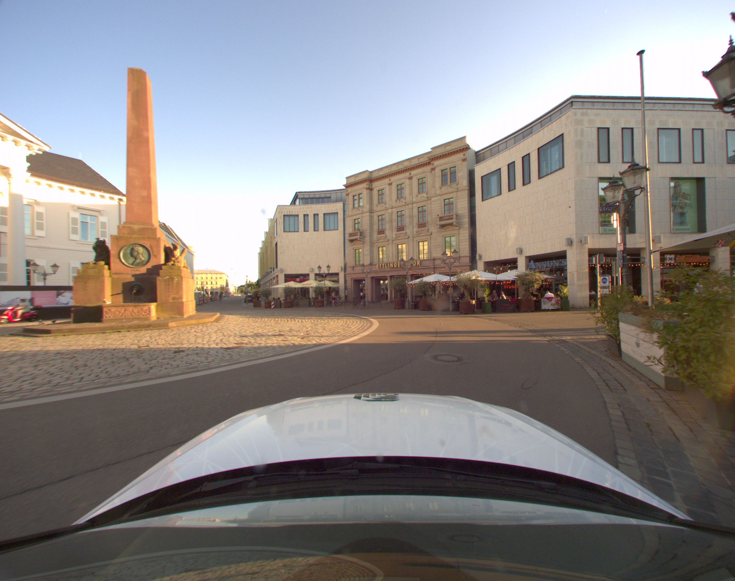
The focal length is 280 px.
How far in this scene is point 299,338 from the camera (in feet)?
27.8

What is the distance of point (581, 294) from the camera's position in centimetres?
1924

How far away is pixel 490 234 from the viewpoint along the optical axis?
2674 cm

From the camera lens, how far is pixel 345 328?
10718mm

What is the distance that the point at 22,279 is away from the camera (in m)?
23.2

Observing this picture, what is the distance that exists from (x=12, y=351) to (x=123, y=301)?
515 centimetres

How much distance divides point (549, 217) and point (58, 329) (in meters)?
28.3

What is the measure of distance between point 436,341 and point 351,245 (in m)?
30.8

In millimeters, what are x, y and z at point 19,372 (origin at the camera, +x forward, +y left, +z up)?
(5180, 6643, -1548)

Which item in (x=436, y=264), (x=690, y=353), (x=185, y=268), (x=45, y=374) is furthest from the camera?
(x=436, y=264)

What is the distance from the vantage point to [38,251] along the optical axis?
2695cm

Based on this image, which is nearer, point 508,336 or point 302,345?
point 302,345

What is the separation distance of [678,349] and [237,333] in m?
10.5

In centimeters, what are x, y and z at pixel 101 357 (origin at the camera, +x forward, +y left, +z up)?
(621, 611, -152)

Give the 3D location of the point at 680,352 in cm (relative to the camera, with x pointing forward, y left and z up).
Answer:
(328, -368, -75)

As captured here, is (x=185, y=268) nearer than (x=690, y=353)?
No

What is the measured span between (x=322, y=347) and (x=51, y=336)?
947 centimetres

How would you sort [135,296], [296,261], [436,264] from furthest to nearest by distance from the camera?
[296,261] → [436,264] → [135,296]

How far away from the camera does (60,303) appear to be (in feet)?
70.3

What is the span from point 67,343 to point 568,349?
1379cm

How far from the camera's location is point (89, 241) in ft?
99.4

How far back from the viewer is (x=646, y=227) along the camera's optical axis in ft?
25.6

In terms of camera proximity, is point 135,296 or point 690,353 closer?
point 690,353
